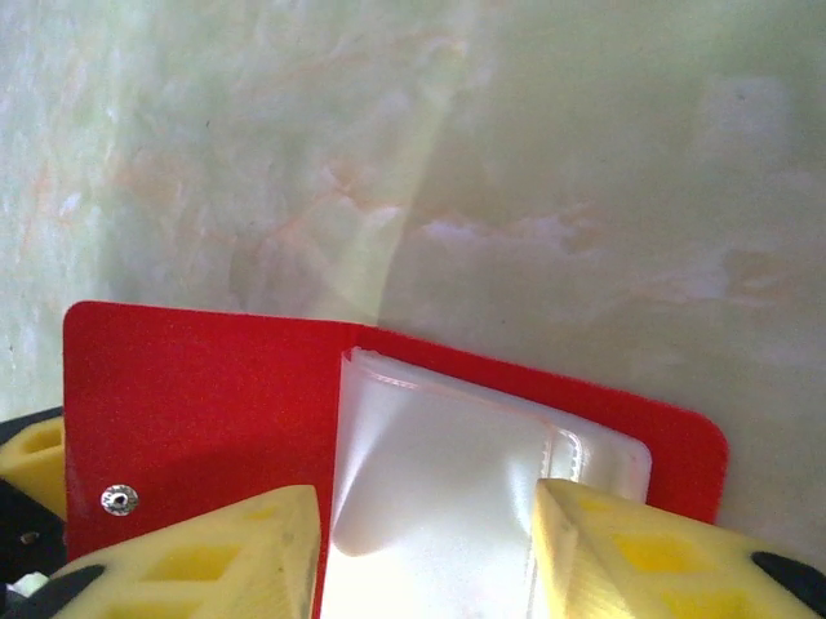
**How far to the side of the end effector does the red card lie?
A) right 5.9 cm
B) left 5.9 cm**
B

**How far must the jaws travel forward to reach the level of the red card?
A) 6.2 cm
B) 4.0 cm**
B

